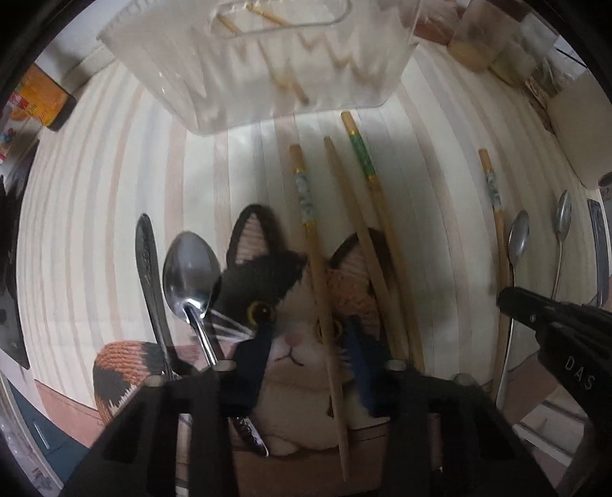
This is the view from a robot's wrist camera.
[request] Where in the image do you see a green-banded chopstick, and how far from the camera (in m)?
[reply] (363,160), 0.136 meters
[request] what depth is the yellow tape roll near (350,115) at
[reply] There isn't a yellow tape roll in this view.
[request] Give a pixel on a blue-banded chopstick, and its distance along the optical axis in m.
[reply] (306,199), 0.136 meters
